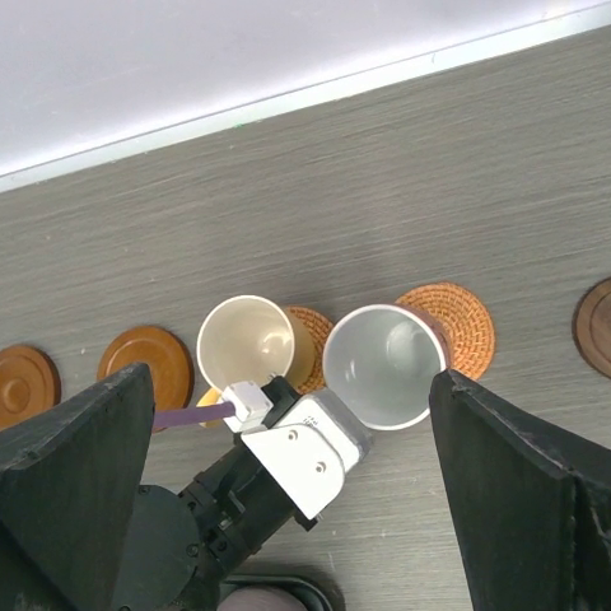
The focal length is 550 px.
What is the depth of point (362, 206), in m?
0.532
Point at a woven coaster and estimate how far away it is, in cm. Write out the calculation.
Pixel: (444, 299)
Edge pixels: (425, 285), (489, 361)
Size in the image = √((489 - 425)² + (361 - 285)²) = 99 px
Physical size ≈ 8.6 cm
Depth = focal length × physical size / size in the image = 550 × 8.6 / 99 = 47.8 cm
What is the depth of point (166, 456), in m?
0.552
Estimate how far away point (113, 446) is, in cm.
11.8
